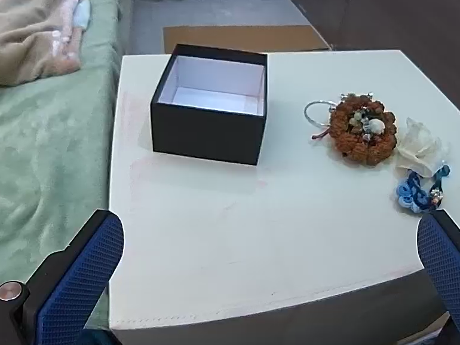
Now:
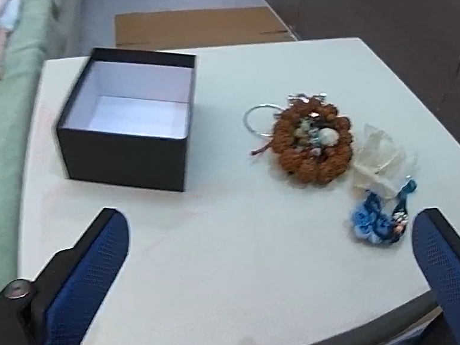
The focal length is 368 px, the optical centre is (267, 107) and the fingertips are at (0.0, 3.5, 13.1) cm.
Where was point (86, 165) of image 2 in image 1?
[172, 139]
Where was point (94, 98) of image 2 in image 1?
[173, 88]
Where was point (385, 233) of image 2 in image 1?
[424, 203]
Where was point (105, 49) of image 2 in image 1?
[185, 46]
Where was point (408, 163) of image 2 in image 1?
[443, 151]
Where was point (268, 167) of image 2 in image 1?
[326, 149]
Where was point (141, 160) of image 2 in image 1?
[225, 135]
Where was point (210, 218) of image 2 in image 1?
[279, 187]
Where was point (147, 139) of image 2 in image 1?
[236, 115]
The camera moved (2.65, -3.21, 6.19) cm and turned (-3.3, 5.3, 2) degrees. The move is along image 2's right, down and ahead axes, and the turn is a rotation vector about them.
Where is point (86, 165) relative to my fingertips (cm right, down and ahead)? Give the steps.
In image 1: (172, 139)
Lens distortion: too large to triangulate
Depth ~ 26.3 cm
Right of the camera ~ -14.3 cm
Down from the camera ~ 4.6 cm
From the fingertips = (right, down, depth) - fingertips = (-14.3, 4.6, 26.3) - (0.0, 3.5, 13.1) = (-14.3, 1.1, 13.2) cm
Would the fingertips close on that exact spot? no
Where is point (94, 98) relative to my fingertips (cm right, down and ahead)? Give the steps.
In image 1: (173, 88)
Lens distortion: too large to triangulate
Depth ~ 33.2 cm
Right of the camera ~ -17.0 cm
Down from the camera ~ -0.8 cm
From the fingertips = (right, down, depth) - fingertips = (-17.0, -0.8, 33.2) - (0.0, 3.5, 13.1) = (-17.0, -4.3, 20.1) cm
Would the fingertips close on that exact spot? no
